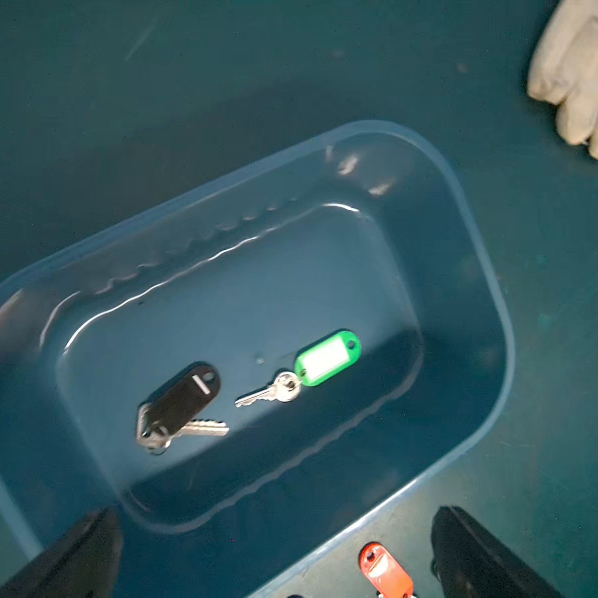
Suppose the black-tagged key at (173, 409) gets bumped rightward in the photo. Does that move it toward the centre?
Yes.
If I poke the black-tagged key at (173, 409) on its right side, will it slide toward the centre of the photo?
No.
